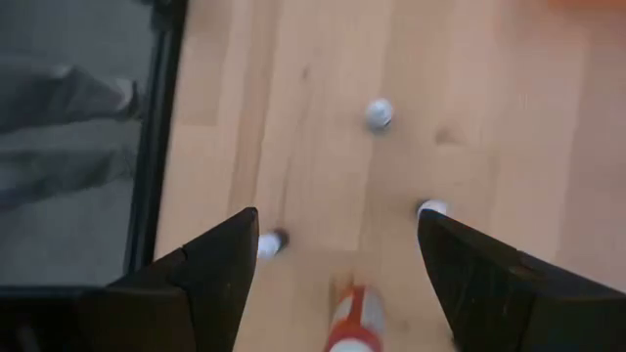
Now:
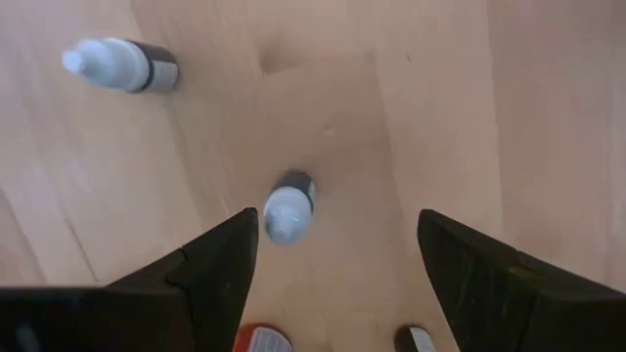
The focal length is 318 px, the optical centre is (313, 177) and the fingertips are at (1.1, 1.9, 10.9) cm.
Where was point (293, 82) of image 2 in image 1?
[450, 152]
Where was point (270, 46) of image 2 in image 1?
[445, 129]
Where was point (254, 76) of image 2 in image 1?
[430, 142]
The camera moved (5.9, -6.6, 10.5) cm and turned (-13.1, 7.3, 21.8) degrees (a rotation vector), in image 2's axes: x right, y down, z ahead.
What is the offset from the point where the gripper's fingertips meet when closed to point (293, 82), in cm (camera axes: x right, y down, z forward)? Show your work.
Same point in image 1: (450, 152)
Lens distortion: small
Without the rotation = (450, 152) rotated by (13.1, -7.3, -21.8) degrees = (379, 37)
Disparity in x = 379 − 293 = 86 px
Pixels from centre = 379 − 313 = 66 px
Depth = (focal length × move right − pixels from centre × move ahead) ÷ disparity = (318 × 5.9 − 66 × 10.5) ÷ 86 = (1876.2 − 693) ÷ 86 = 1183.2 ÷ 86 = 13.8 cm
Right of the camera = (x − centre x) × depth ÷ focal length = (293 − 313) × 13.8 ÷ 318 = -0.9 cm
Down from the camera = (y − centre y) × depth ÷ focal length = (82 − 177) × 13.8 ÷ 318 = -4.1 cm
Offset = (right, down, depth) − fingertips = (-0.9, -4.1, 13.8) − (1.1, 1.9, 10.9) = (-2.0, -6.0, 2.9) cm
If I closed now, would that point be between the fingertips? no
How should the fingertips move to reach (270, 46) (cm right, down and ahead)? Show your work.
Same point in image 1: (445, 129)
Lens distortion: small
Without the rotation = (445, 129) rotated by (13.1, -7.3, -21.8) degrees = (367, 15)
Disparity in x = 367 − 270 = 97 px
Pixels from centre = 367 − 313 = 54 px
Depth = (focal length × move right − pixels from centre × move ahead) ÷ disparity = (318 × 5.9 − 54 × 10.5) ÷ 97 = (1876.2 − 567) ÷ 97 = 1309.2 ÷ 97 = 13.5 cm
Right of the camera = (x − centre x) × depth ÷ focal length = (270 − 313) × 13.5 ÷ 318 = -1.8 cm
Down from the camera = (y − centre y) × depth ÷ focal length = (46 − 177) × 13.5 ÷ 318 = -5.6 cm
Offset = (right, down, depth) − fingertips = (-1.8, -5.6, 13.5) − (1.1, 1.9, 10.9) = (-2.9, -7.5, 2.6) cm
If I closed now, would that point be between the fingertips? no
